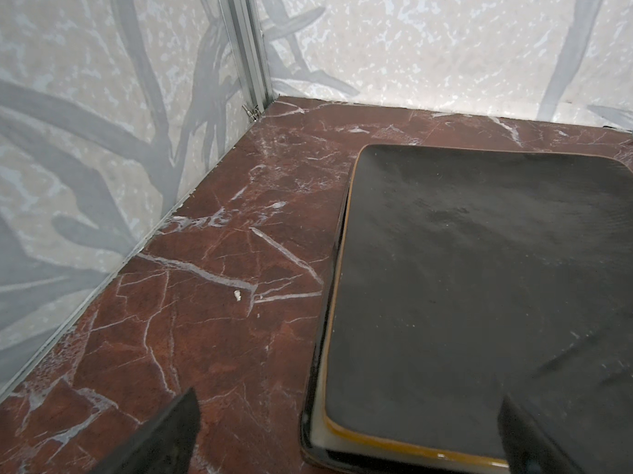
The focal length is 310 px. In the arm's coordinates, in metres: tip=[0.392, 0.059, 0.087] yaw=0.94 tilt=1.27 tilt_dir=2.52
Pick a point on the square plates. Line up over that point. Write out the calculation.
Square plates: at (505, 294)
Spot straight below the gripper: (348, 452)
Error right in the image ~ 0.084 m
Error up in the image ~ 0.063 m
Image right, in the arm's axes = (cos(yaw), sin(yaw)) = (cos(0.94), sin(0.94)) = (0.590, 0.808)
Image up, in the arm's axes = (-sin(yaw), cos(yaw)) = (-0.808, 0.590)
Move = error right * image right + error up * image up = 0.084 * (0.590, 0.808) + 0.063 * (-0.808, 0.590) = (-0.001, 0.105) m
Target = tip + move = (0.392, 0.059) + (-0.001, 0.105) = (0.391, 0.164) m
Distance to move = sqrt((-0.001)**2 + 0.105**2) = 0.105 m
Lined up already (within 0.02 m)? 0.105 >= 0.02, so no
